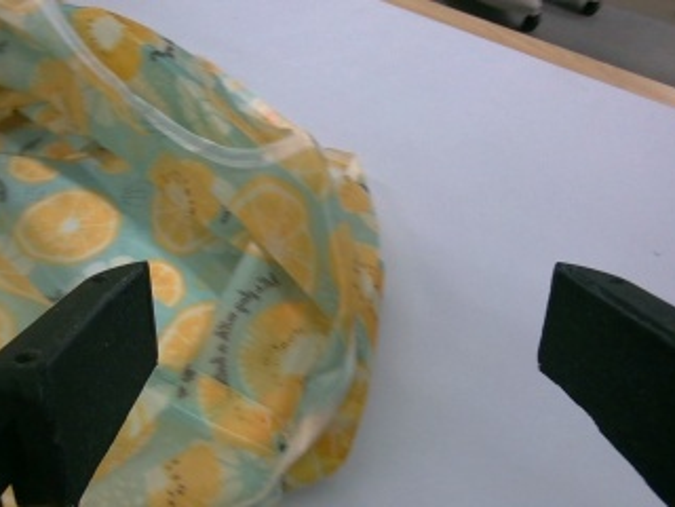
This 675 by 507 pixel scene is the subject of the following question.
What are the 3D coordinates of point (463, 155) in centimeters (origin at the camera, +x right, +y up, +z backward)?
(8.2, 6.5, -30.8)

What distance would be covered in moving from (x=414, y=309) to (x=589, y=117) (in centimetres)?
23.2

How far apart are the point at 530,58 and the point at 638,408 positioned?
0.39 meters

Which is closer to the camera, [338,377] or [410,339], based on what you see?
[338,377]

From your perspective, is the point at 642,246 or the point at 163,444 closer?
the point at 163,444

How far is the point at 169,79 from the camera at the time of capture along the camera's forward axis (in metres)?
0.20

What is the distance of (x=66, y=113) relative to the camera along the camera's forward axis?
0.24m

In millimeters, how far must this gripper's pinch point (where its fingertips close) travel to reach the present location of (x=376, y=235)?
80

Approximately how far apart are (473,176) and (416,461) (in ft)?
0.59

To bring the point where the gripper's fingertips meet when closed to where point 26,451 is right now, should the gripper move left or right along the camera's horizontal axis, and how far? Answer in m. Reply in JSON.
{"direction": "left", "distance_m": 0.044}

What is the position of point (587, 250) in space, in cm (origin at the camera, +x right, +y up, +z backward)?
(14.3, 0.2, -27.3)

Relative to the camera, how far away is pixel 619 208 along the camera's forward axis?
0.30 m

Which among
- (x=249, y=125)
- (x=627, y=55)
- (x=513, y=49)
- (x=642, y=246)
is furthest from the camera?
(x=627, y=55)

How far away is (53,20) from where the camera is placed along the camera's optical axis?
20.1 centimetres

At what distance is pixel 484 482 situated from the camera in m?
0.19

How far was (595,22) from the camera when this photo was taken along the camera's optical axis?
1.79 metres

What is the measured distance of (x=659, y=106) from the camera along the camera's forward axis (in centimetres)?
37.6

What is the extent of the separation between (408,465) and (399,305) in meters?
0.07

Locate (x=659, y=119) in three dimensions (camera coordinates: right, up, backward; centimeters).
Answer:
(24.4, 10.2, -36.4)

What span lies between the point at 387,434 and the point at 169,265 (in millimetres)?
132

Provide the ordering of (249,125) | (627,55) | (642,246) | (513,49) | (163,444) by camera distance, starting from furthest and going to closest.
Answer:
(627,55), (513,49), (642,246), (249,125), (163,444)

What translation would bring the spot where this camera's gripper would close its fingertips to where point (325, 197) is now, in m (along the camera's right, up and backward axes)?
(-0.006, 0.028, -0.051)

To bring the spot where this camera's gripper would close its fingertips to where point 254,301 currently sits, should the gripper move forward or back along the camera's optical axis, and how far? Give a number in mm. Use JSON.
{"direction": "forward", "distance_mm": 62}

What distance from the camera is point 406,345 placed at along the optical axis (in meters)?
0.22

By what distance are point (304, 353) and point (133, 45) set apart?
155 millimetres

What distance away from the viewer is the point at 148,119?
204 mm

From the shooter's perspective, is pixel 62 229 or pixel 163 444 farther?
pixel 62 229
